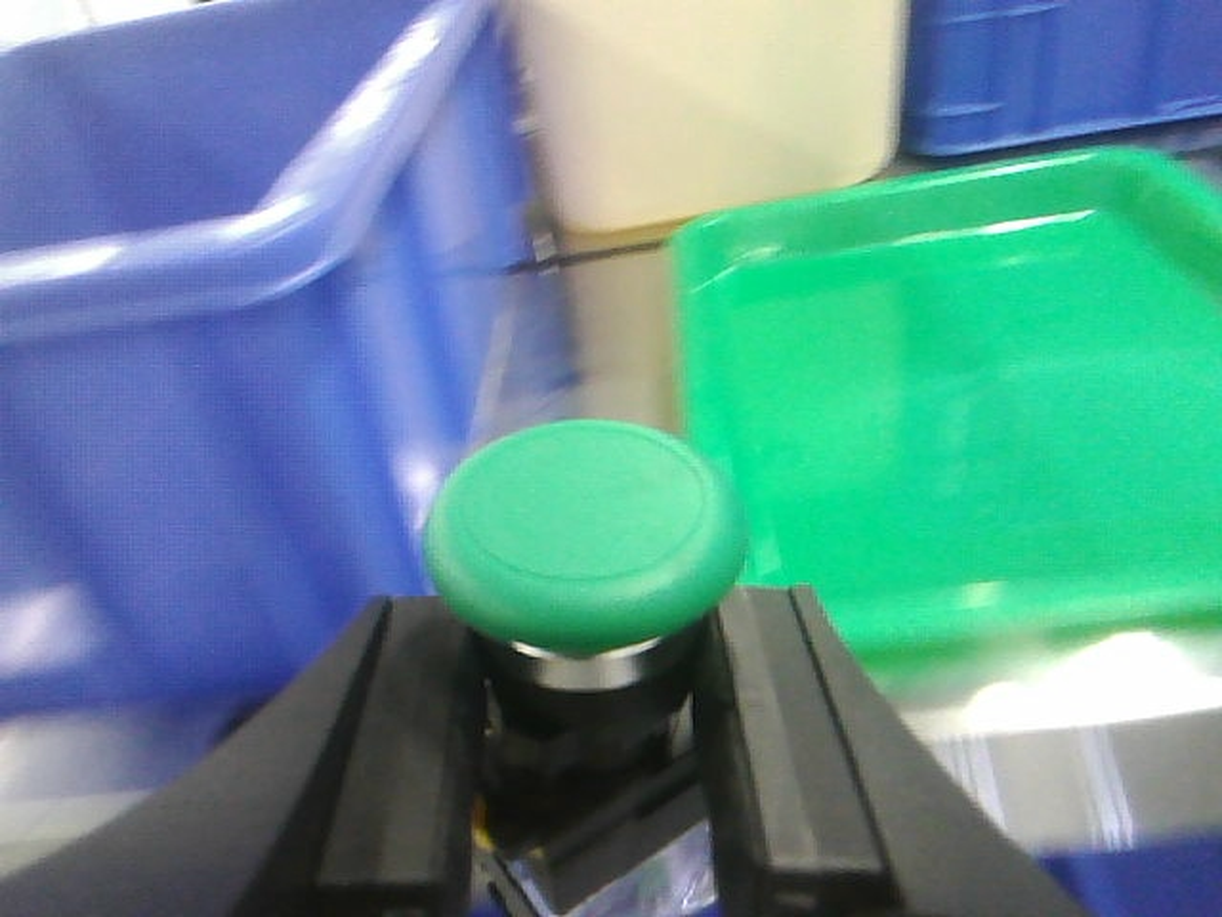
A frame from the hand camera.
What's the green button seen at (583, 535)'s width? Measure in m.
0.033
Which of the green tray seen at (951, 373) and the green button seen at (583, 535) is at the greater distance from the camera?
green tray
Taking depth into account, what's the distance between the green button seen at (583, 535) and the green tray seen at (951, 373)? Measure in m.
0.360
